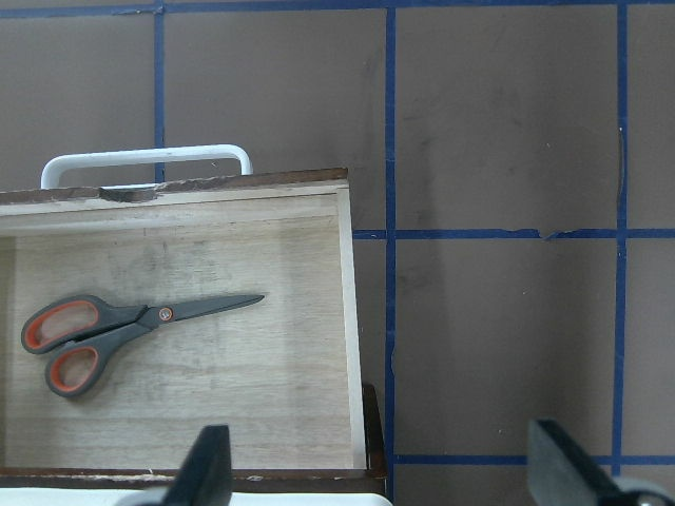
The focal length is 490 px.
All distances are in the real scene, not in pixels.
The spot at pixel (639, 472) and the spot at pixel (555, 302): distance?
Around 19.8 cm.
How far off is the spot at pixel (357, 330) from whoever took this picture?
Around 35.9 cm.
How far away does the spot at pixel (574, 41) sit from the point where this was shot?
Around 49.2 cm.
How far away does the spot at pixel (236, 470) sit from the point where this was shot?
Around 32.3 cm.
What's the range from the camera to the spot at pixel (147, 452)?
Around 38.8 cm.
The spot at pixel (555, 302) is how far from the camera?
Around 50.0 cm.
Which lies at a shorter distance from the camera: the spot at pixel (639, 472) or the spot at pixel (295, 478)?
The spot at pixel (295, 478).
